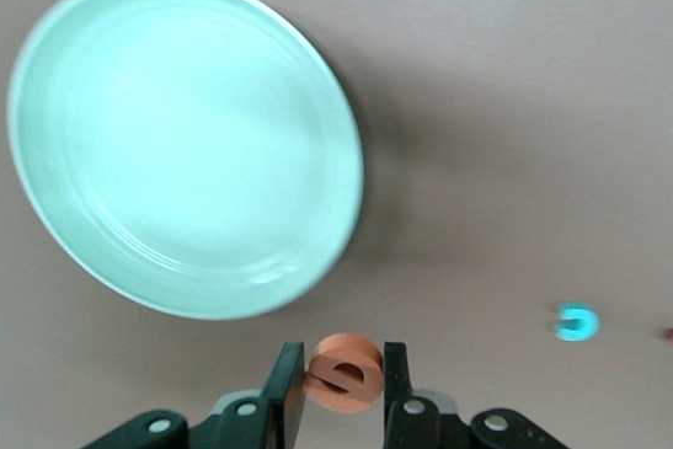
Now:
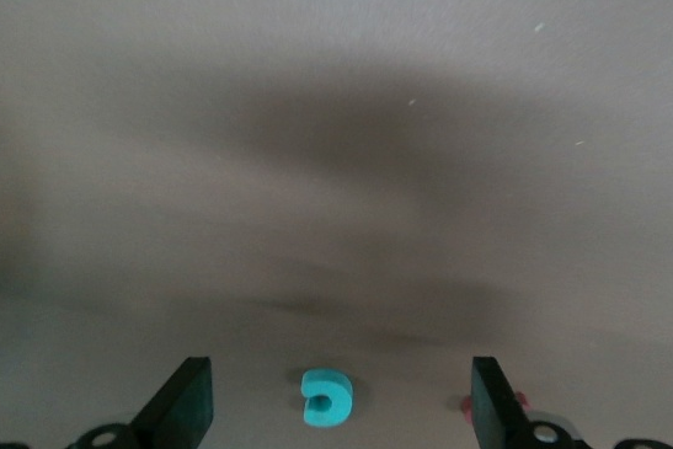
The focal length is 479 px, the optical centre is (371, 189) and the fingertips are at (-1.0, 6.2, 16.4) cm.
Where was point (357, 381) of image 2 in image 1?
[598, 312]
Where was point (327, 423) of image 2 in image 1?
[576, 339]
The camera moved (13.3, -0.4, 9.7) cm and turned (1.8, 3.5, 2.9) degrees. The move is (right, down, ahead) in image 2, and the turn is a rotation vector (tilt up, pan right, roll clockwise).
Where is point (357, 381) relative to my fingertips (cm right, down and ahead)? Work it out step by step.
In image 1: (598, 312)
Lens distortion: small
Without the rotation = (598, 312) rotated by (-1.8, -3.5, -2.9) degrees = (571, 314)
Disparity in x = 571 - 357 = 214 px
Pixels from centre = 571 - 371 = 200 px
Depth = (focal length · move right - pixels from centre · move ahead) / disparity = (479 · 13.3 - 200 · 9.7) / 214 = (6370.7 - 1940) / 214 = 4430.7 / 214 = 20.7 cm
Right of the camera = (x - centre x) · depth / focal length = (357 - 371) · 20.7 / 479 = -0.6 cm
Down from the camera = (y - centre y) · depth / focal length = (381 - 189) · 20.7 / 479 = 8.3 cm
From the fingertips = (right, down, depth) - fingertips = (-0.6, 8.3, 20.7) - (-1.0, 6.2, 16.4) = (0.4, 2.1, 4.3) cm
Between the fingers? no
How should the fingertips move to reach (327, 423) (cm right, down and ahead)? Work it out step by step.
In image 1: (576, 339)
Lens distortion: small
Without the rotation = (576, 339) rotated by (-1.8, -3.5, -2.9) degrees = (552, 342)
Disparity in x = 552 - 327 = 225 px
Pixels from centre = 552 - 371 = 181 px
Depth = (focal length · move right - pixels from centre · move ahead) / disparity = (479 · 13.3 - 181 · 9.7) / 225 = (6370.7 - 1755.7) / 225 = 4615 / 225 = 20.5 cm
Right of the camera = (x - centre x) · depth / focal length = (327 - 371) · 20.5 / 479 = -1.9 cm
Down from the camera = (y - centre y) · depth / focal length = (423 - 189) · 20.5 / 479 = 10.0 cm
From the fingertips = (right, down, depth) - fingertips = (-1.9, 10.0, 20.5) - (-1.0, 6.2, 16.4) = (-0.9, 3.8, 4.1) cm
Between the fingers? no
